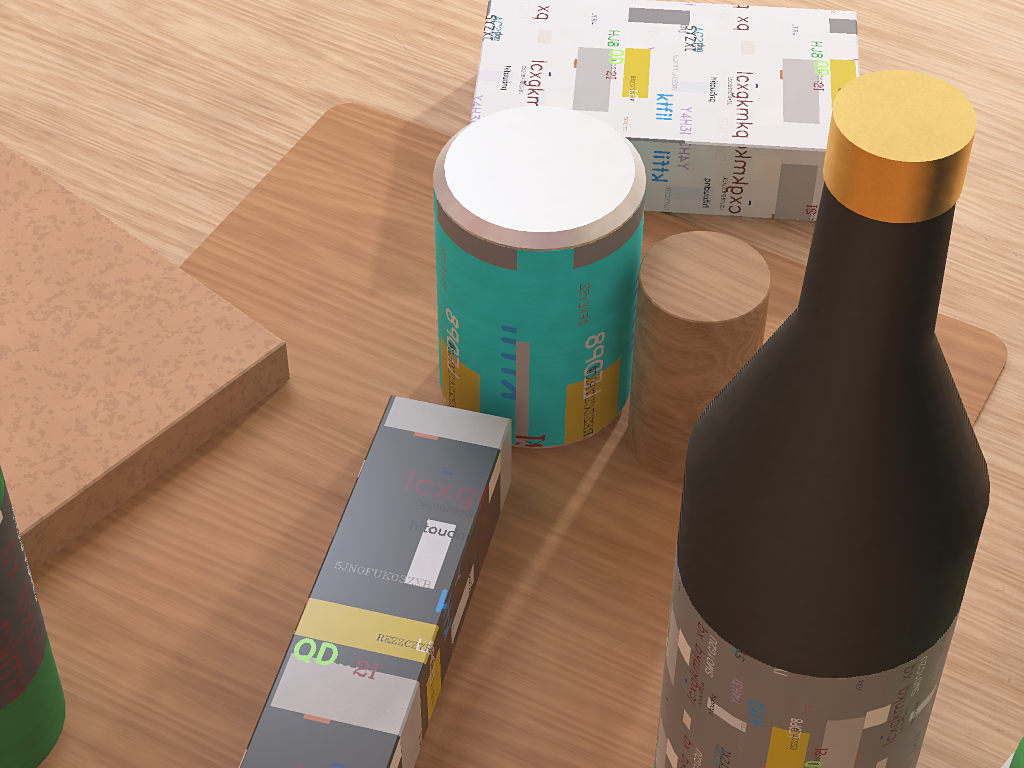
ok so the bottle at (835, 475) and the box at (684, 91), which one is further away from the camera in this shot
the box
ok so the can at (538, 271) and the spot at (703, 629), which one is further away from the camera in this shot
the can at (538, 271)
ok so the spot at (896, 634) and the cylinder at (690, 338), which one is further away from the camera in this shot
the cylinder at (690, 338)
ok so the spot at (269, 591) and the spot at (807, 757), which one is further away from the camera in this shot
the spot at (269, 591)
